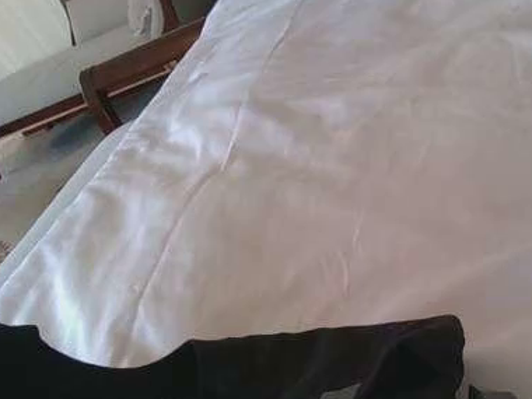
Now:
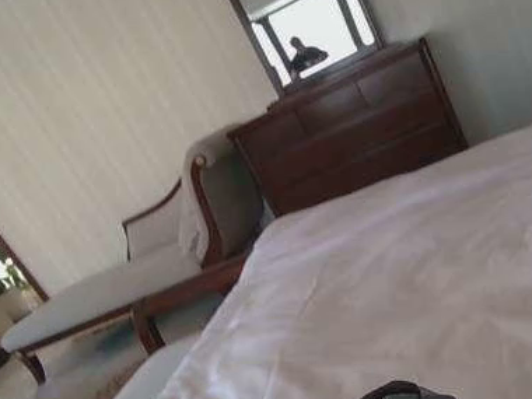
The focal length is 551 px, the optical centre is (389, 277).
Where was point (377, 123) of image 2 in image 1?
out of view
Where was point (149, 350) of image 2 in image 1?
[106, 132]
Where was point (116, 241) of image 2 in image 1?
[58, 22]
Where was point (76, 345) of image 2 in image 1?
[29, 141]
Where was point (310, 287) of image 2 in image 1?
[281, 30]
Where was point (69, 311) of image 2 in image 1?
[12, 100]
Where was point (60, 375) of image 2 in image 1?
[16, 172]
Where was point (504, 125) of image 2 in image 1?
out of view
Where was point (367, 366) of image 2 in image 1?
[352, 96]
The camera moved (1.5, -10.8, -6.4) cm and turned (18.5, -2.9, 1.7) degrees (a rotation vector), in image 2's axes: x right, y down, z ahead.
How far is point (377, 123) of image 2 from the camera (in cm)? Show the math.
In image 1: out of view, so can't triangulate
Depth by eye ≈ 284.6 cm
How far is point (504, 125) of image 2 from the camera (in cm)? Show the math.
In image 1: out of view, so can't triangulate
Depth by eye ≈ 324.3 cm
